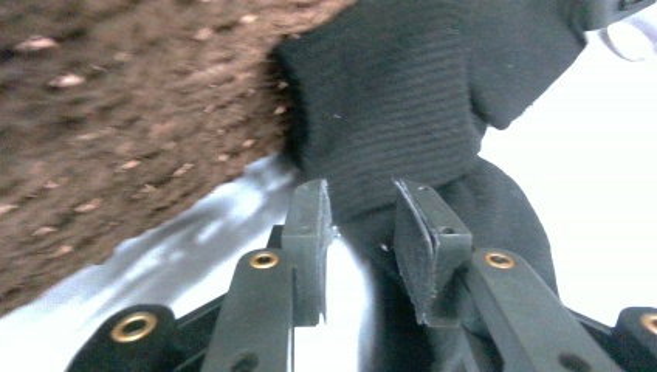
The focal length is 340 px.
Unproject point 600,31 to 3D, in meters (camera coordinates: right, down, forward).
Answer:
(0.209, -0.119, 0.257)

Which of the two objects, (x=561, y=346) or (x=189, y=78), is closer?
(x=561, y=346)

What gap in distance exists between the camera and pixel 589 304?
160mm

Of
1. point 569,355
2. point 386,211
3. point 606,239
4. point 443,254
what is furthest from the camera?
point 606,239

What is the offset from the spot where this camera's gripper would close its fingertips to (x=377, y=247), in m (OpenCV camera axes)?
(0.007, 0.014, 0.005)

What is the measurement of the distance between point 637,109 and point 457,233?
25.3 cm

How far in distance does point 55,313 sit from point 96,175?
54 millimetres

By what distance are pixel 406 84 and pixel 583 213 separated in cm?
13.4

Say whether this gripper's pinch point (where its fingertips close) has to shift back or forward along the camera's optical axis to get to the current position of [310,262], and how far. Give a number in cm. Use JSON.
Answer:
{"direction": "back", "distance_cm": 4.2}

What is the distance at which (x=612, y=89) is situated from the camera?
0.766ft

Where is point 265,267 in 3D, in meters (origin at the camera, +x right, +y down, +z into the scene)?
(-0.013, 0.016, 0.067)

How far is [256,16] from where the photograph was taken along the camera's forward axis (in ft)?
0.244

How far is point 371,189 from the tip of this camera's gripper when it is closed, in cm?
0.8

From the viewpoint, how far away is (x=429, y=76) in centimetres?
12.3

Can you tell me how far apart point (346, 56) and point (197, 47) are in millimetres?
59

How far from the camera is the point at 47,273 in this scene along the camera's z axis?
0.315 feet

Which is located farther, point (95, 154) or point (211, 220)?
point (211, 220)

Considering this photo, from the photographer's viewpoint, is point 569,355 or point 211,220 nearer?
point 569,355

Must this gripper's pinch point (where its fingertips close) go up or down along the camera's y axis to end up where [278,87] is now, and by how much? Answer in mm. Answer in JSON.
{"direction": "up", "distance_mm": 40}

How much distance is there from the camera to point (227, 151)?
11.7cm

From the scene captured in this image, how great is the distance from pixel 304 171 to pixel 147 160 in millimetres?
58

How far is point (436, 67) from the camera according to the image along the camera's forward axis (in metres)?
0.123

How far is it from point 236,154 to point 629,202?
21.9cm

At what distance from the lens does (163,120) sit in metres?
0.086

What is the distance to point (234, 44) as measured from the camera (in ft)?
0.255

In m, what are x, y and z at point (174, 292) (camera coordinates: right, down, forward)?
(-0.054, 0.037, 0.117)

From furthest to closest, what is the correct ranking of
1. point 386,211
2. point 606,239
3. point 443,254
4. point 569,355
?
point 606,239
point 386,211
point 443,254
point 569,355
